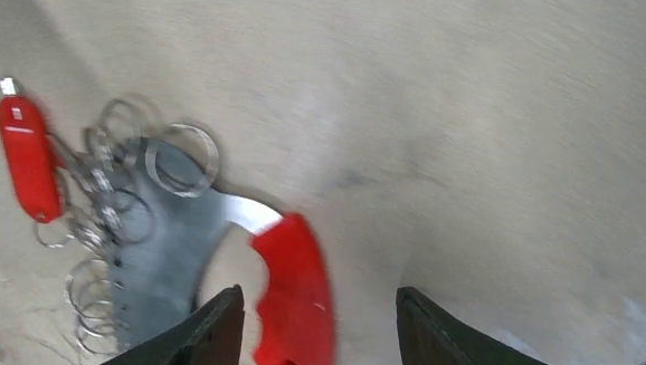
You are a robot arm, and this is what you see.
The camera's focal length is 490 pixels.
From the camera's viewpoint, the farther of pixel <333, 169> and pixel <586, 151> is pixel <333, 169>.
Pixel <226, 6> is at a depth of 5.4 inches.
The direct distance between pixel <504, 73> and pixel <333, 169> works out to 2.1 inches.
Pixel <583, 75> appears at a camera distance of 4.6 inches.
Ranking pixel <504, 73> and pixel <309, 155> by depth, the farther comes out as pixel <309, 155>.
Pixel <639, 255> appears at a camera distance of 5.0 inches.
